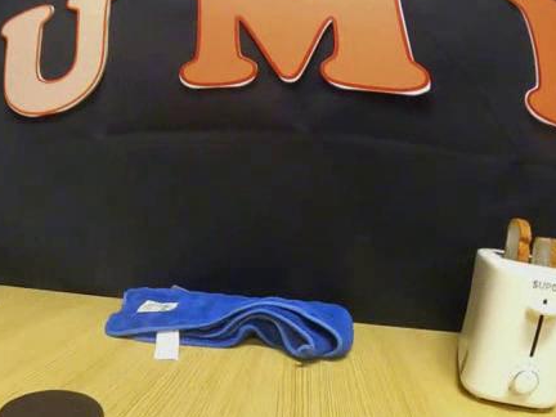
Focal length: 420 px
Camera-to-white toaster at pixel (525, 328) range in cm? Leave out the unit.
33.3
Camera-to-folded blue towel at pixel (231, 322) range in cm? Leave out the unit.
50.2
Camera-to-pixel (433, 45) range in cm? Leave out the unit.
52.8
